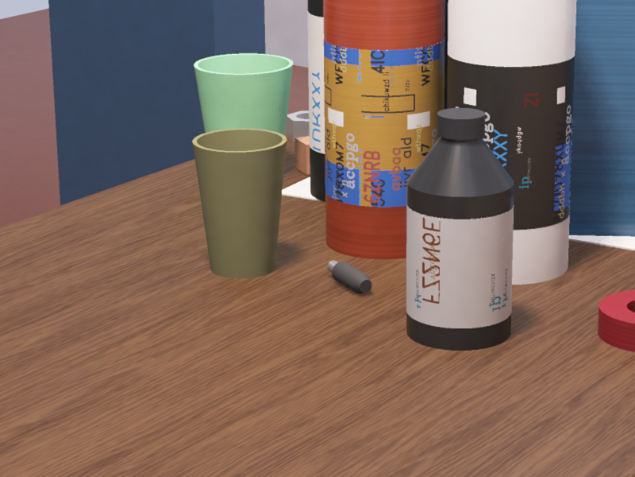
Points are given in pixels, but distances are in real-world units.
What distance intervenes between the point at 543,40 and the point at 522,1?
31 mm

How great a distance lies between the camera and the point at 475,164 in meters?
1.105

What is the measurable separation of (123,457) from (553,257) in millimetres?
399

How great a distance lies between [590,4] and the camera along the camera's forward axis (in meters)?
1.294

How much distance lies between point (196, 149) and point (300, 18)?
16.336ft

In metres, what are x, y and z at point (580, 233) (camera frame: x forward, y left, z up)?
(1.347, -0.199, 0.004)

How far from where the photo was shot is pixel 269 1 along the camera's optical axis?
625.5cm

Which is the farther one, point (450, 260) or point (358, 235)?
point (358, 235)

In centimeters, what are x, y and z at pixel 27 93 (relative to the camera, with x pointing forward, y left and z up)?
(587.9, 95.6, 47.7)

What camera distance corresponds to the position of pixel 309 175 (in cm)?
152.2

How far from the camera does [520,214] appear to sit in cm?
123.1

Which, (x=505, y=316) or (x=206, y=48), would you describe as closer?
(x=505, y=316)

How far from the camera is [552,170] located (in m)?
1.231

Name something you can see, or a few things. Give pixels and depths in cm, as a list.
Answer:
- plug (350, 277): 123.1 cm

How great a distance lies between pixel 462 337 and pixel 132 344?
21.1 cm

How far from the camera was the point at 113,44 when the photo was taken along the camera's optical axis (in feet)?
12.125

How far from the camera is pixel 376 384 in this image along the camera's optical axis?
1.077m

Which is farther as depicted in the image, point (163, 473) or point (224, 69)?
point (224, 69)
